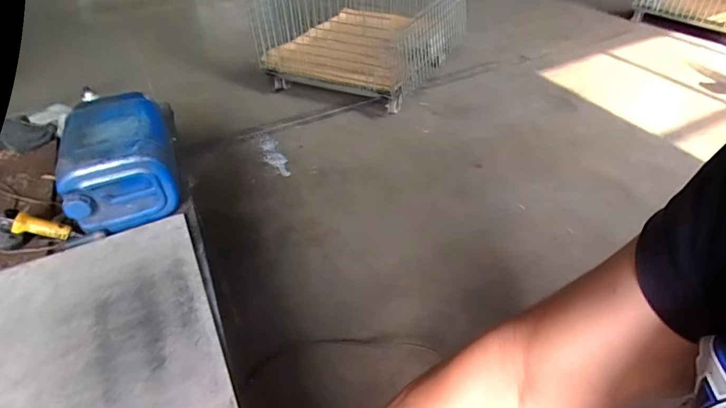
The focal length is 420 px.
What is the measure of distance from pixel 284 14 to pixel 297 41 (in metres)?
0.16

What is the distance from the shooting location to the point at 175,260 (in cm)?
111.8

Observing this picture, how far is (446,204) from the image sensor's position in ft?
6.95

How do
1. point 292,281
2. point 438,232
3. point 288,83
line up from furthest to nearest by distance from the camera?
point 288,83 > point 438,232 > point 292,281

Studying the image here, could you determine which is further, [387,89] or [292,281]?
[387,89]

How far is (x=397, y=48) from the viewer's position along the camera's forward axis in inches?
91.27

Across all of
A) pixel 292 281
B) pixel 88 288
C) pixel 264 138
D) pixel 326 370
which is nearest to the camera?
pixel 88 288

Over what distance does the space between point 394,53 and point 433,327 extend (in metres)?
1.52

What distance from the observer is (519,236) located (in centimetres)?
198.0

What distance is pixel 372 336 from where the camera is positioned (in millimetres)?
1486

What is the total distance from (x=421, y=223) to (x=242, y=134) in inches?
46.41

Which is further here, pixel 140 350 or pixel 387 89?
pixel 387 89

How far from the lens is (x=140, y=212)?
4.008 ft

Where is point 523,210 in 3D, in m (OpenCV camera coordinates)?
(0.793, 0.030, 2.058)

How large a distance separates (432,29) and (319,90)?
2.718ft

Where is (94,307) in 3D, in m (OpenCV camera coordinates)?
(-0.661, 0.255, 1.026)

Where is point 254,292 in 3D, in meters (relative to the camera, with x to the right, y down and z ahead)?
(-0.411, 0.333, 1.571)

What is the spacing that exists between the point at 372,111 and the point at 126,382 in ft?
6.74

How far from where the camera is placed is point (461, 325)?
5.012 feet

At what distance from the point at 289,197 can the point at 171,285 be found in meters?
1.00

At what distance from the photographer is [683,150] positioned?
225.4cm

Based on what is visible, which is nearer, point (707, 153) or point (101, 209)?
point (101, 209)

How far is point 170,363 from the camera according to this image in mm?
901
